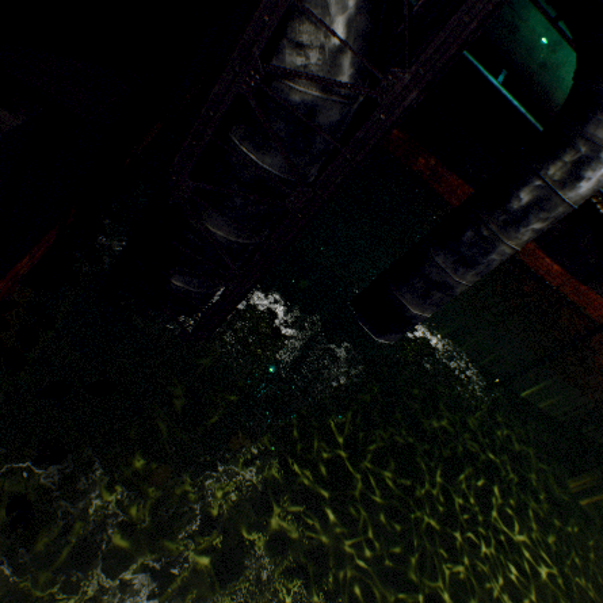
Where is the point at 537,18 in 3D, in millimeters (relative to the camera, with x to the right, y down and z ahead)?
(2976, -3564, 5408)

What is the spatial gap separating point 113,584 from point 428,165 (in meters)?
8.50

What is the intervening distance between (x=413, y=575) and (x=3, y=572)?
660 cm

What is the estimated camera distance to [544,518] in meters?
11.6

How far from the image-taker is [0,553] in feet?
14.6

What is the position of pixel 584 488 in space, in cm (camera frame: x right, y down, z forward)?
(843, 556, 1286)

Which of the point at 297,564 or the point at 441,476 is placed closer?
the point at 297,564

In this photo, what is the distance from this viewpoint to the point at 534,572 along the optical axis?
33.7 ft

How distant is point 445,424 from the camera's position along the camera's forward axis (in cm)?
1119

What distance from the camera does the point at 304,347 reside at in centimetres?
492

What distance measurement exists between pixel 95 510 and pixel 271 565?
9.35 feet

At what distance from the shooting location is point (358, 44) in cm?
185

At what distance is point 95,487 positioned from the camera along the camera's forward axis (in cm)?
550

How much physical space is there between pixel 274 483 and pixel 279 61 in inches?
279

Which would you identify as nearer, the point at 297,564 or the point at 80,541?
the point at 80,541

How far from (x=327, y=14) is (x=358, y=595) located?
8.22 meters

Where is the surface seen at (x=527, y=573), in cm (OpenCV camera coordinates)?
(531, 638, 1015)

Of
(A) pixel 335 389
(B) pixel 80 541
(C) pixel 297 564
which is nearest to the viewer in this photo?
(B) pixel 80 541

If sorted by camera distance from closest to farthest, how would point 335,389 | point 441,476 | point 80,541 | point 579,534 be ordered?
point 80,541 → point 335,389 → point 441,476 → point 579,534

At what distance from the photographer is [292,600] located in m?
6.47

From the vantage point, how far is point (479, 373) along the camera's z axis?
1234cm

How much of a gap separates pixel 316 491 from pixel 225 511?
1.94 meters

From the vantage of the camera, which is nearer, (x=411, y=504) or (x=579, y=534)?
(x=411, y=504)
